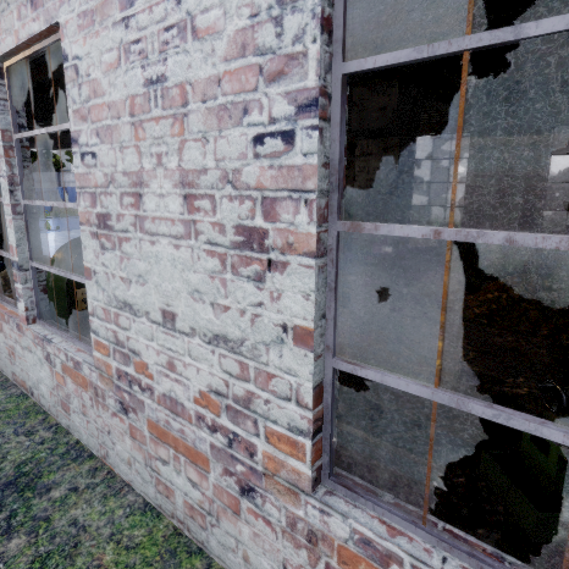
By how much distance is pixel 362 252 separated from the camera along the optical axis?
17.1ft

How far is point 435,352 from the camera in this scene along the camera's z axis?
6.76m

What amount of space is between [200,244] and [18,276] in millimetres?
3535

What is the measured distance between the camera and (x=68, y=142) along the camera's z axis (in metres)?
12.7

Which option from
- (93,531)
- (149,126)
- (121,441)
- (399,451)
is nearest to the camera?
(149,126)

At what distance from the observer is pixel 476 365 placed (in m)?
6.34

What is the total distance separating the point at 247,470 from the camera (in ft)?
8.98

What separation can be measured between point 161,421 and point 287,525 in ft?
4.26

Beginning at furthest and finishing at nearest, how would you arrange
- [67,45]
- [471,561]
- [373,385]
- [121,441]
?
[373,385]
[121,441]
[67,45]
[471,561]

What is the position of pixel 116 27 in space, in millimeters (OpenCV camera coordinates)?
(-1206, -1847, 2589)

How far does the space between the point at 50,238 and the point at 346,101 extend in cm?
2113

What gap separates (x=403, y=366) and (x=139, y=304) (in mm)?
4431

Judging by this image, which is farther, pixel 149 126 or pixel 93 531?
pixel 93 531

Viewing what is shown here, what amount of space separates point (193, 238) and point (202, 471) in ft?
5.96

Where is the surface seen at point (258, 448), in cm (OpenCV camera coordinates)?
(-18, 106, 262)

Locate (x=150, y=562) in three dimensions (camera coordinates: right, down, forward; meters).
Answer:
(-1.06, 2.18, 3.15)

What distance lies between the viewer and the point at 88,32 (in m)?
2.80

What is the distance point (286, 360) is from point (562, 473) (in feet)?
6.23

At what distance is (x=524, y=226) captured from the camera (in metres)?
12.2

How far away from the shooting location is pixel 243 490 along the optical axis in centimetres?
280

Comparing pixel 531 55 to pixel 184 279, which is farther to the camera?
pixel 531 55

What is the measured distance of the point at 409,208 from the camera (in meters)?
5.21

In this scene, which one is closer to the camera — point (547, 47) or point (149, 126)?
point (149, 126)
